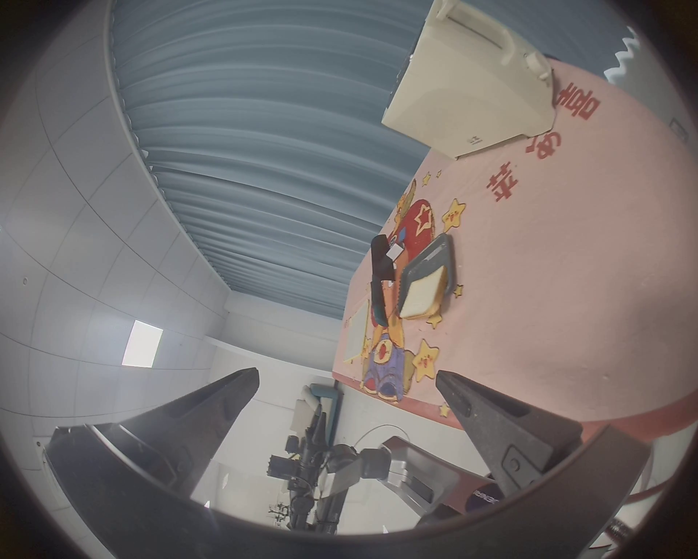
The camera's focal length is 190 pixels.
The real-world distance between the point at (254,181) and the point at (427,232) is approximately 124 cm.
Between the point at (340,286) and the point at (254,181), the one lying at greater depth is the point at (340,286).
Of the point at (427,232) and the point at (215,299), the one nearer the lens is the point at (427,232).
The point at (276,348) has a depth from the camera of 354 cm.
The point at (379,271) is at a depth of 46 cm.
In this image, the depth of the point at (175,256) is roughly 186 cm.
